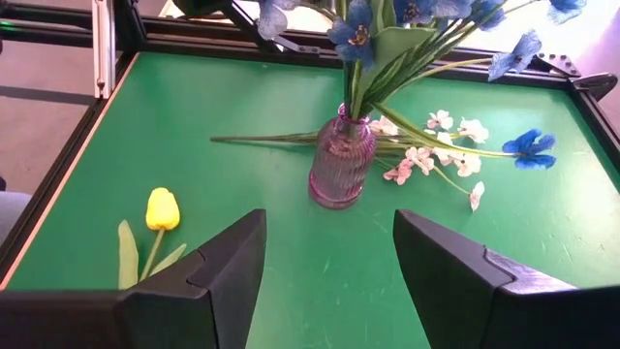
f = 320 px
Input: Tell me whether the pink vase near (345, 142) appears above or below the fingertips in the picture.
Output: above
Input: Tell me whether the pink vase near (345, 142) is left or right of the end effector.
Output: right
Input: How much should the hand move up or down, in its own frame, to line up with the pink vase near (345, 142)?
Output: 22 millimeters down
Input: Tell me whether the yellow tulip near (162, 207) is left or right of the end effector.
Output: left
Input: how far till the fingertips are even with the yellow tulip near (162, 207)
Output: 188 millimeters
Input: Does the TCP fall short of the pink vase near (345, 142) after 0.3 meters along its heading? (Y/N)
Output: N
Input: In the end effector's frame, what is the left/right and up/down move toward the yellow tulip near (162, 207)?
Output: 160 millimeters to the left, 91 millimeters down
